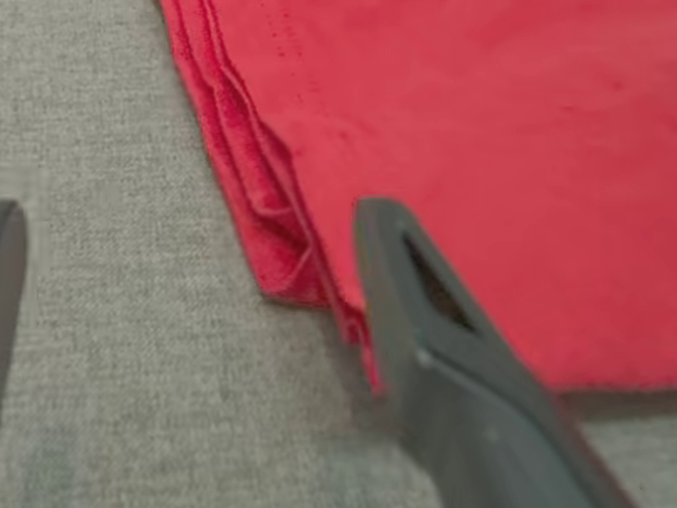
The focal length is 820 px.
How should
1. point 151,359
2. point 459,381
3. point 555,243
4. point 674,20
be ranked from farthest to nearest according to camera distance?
point 674,20 > point 555,243 > point 151,359 > point 459,381

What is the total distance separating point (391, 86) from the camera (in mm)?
195

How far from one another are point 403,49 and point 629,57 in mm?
55

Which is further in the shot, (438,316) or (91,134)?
(91,134)

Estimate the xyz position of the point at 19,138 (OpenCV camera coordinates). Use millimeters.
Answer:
(-70, -25, 172)

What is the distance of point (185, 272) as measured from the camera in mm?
159

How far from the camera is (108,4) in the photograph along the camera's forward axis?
0.674ft

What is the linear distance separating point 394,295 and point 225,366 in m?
0.065

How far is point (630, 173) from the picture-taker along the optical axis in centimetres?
18.6

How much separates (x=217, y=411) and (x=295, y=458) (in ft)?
0.051

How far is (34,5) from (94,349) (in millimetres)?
105

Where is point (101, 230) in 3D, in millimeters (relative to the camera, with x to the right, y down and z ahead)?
(-48, -4, 161)

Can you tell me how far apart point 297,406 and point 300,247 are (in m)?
0.033

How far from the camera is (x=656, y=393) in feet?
0.557

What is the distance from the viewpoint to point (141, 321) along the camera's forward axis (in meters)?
0.151

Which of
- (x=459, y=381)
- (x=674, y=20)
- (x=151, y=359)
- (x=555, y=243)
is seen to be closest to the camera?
(x=459, y=381)

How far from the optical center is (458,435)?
0.082m

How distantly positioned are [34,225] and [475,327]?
0.104m

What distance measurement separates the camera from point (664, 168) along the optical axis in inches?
7.40

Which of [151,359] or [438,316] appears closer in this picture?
[438,316]

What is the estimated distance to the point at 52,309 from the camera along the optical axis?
14.9 cm

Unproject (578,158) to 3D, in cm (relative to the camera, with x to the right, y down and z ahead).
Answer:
(5.2, -2.1, 18.6)
